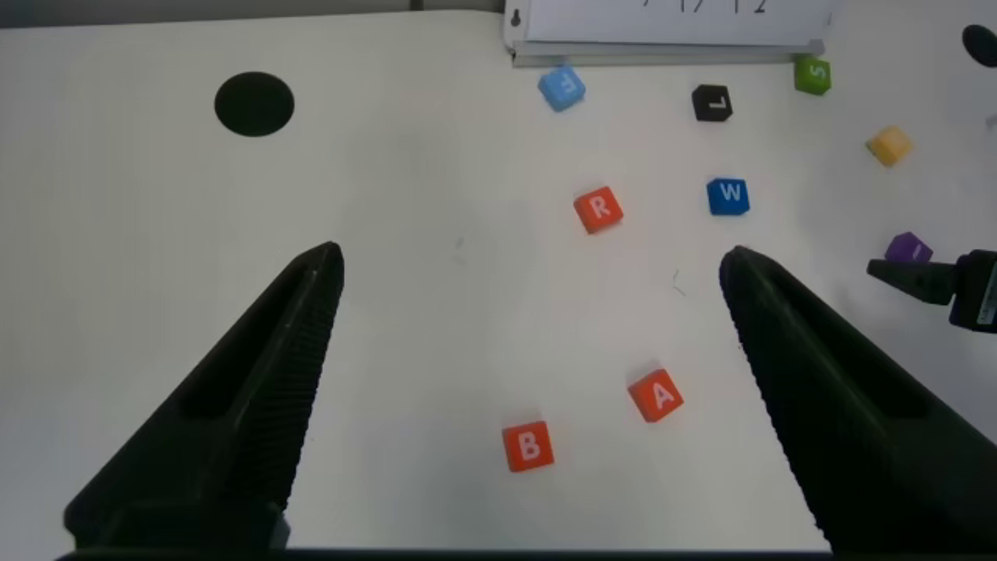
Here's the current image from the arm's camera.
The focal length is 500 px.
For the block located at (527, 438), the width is 31 mm.
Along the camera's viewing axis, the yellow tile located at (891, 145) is 494 mm out.
